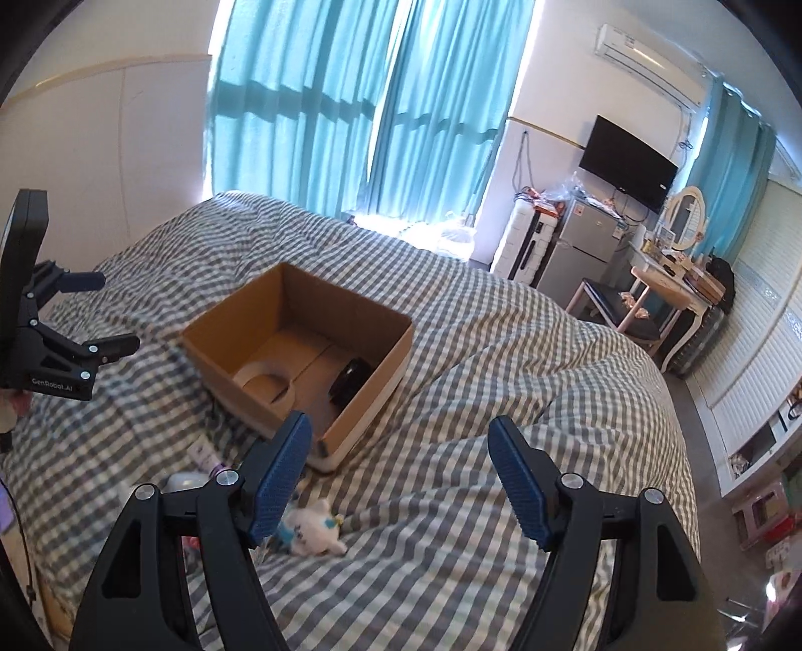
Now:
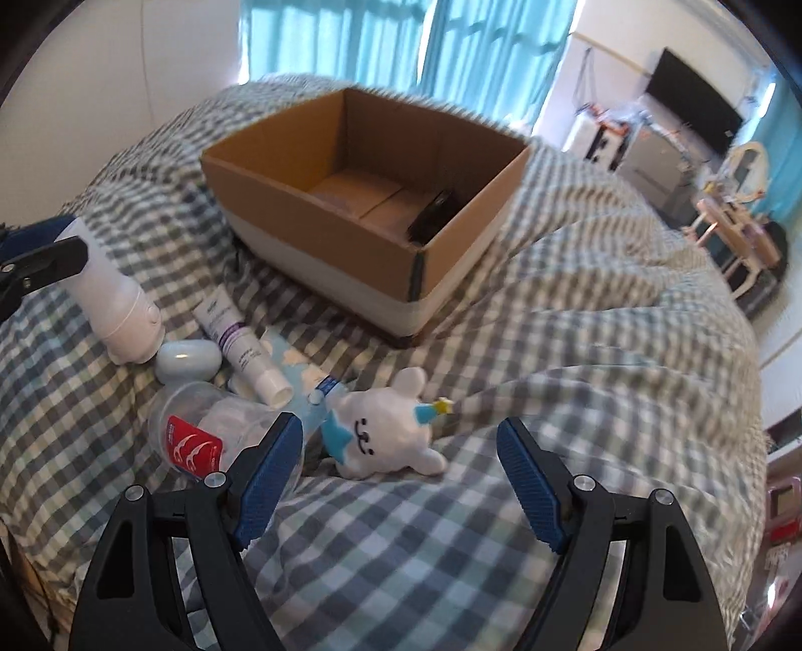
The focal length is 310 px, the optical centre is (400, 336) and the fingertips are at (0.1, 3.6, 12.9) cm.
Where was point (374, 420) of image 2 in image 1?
[303, 526]
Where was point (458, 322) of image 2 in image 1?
[365, 457]
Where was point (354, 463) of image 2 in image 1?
[297, 548]
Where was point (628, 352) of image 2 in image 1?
[483, 473]
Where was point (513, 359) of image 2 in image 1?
[397, 485]
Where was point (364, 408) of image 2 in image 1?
[298, 519]
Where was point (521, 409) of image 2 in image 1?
[396, 517]
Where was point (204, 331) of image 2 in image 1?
[197, 465]
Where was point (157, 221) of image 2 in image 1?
[153, 378]
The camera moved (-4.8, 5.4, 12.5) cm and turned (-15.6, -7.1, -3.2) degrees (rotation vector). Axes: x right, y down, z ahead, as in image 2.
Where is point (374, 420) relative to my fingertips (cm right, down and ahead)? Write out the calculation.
Same point in image 1: (303, 526)
Lens distortion: too large to triangulate
Estimated depth ≈ 14.4 cm
Right of the camera = (x - centre x) * depth / focal length = (374 - 400) * 14.4 / 310 = -1.2 cm
Down from the camera = (y - centre y) * depth / focal length = (420 - 336) * 14.4 / 310 = 3.9 cm
From the fingertips = (right, down, depth) - fingertips = (-1.2, 3.9, 14.4) - (0.1, 3.6, 12.9) = (-1.3, 0.3, 1.5) cm
Between the fingers? maybe
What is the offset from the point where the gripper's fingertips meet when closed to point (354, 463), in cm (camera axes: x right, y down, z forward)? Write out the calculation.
Same point in image 1: (297, 548)
Lens distortion: too large to triangulate
Estimated depth ≈ 15.1 cm
Right of the camera ≈ -2.4 cm
Down from the camera ≈ 6.7 cm
From the fingertips = (right, down, depth) - fingertips = (-2.4, 6.7, 15.1) - (0.1, 3.6, 12.9) = (-2.5, 3.1, 2.2) cm
Between the fingers? no
